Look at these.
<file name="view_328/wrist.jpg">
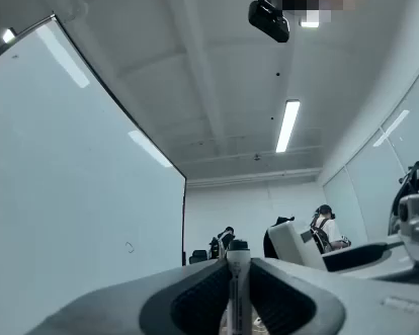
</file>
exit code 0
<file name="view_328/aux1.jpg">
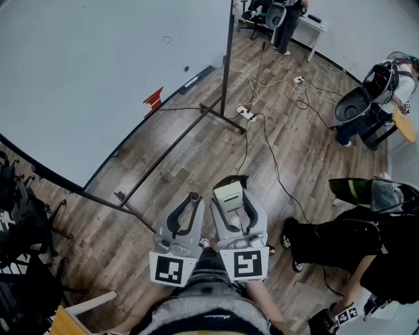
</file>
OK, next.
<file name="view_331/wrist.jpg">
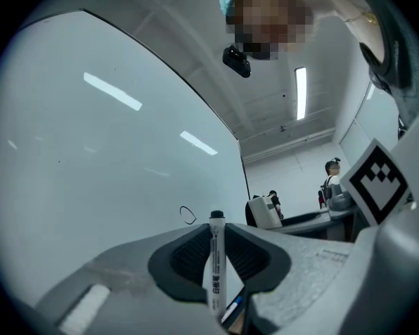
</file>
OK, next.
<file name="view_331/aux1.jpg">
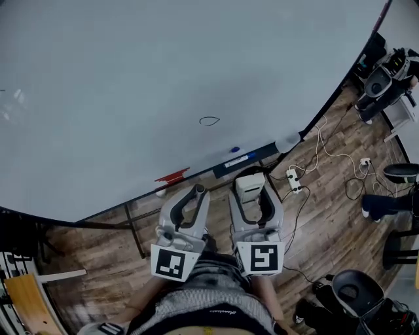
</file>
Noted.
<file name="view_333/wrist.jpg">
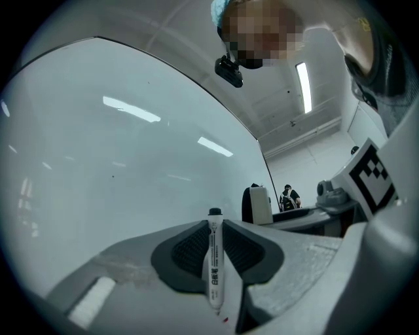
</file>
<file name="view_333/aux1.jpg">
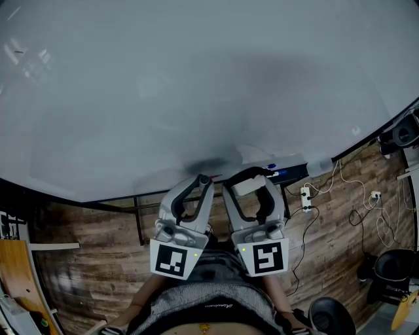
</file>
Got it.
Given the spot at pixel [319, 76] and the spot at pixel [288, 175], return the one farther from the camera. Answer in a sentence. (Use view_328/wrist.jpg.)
The spot at pixel [288, 175] is deeper.
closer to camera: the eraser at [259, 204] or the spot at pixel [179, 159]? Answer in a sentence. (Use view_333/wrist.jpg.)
I'd say the eraser at [259, 204].
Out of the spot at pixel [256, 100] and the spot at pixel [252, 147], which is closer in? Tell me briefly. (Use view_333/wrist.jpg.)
Going with the spot at pixel [252, 147].
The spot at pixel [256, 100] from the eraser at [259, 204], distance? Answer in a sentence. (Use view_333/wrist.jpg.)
It's about 2.75 metres.
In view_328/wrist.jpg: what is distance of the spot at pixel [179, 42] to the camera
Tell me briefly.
Around 1.98 metres.
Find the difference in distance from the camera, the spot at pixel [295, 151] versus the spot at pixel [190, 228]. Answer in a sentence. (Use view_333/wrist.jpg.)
The spot at pixel [295, 151] is 2.54 metres farther back.
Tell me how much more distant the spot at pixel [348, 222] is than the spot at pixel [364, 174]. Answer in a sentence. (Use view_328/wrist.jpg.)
The spot at pixel [348, 222] sits 0.34 metres further back.
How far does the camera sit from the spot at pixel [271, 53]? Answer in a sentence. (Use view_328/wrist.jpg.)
The camera is 1.95 metres from the spot at pixel [271, 53].
